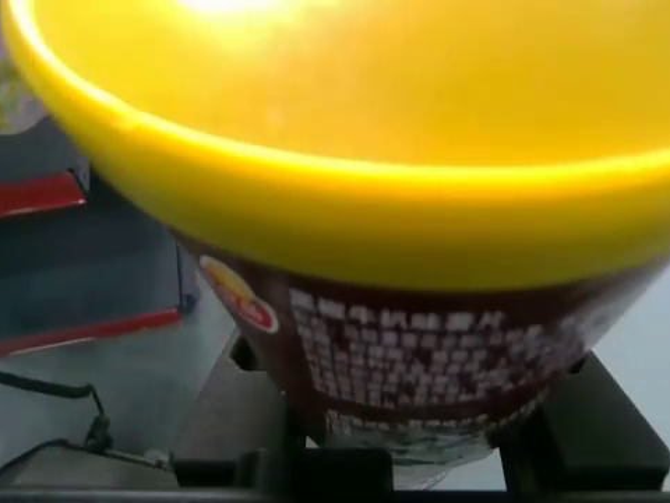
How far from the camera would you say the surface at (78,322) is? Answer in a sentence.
The surface at (78,322) is at a depth of 89.6 centimeters.

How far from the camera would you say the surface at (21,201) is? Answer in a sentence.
The surface at (21,201) is at a depth of 57.3 centimeters.

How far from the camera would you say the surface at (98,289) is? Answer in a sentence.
The surface at (98,289) is at a depth of 91.5 centimeters.

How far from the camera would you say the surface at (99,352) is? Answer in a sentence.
The surface at (99,352) is at a depth of 93.9 centimeters.

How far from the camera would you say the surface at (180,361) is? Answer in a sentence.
The surface at (180,361) is at a depth of 94.7 centimeters.

